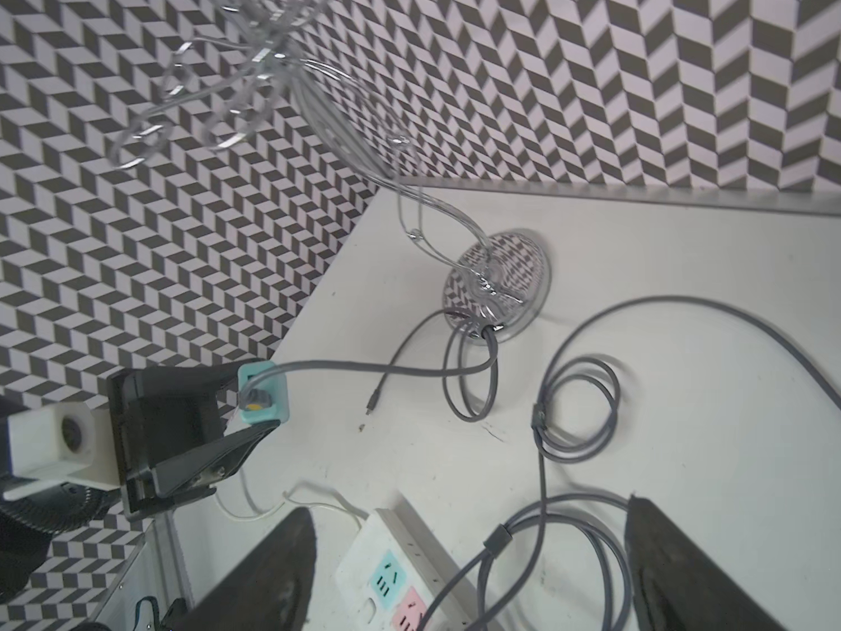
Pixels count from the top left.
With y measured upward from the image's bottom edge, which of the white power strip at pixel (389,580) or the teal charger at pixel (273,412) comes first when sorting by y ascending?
The white power strip.
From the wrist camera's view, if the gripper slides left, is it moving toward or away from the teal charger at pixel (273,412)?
Toward.
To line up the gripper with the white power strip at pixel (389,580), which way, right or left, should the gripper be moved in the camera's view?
Left.
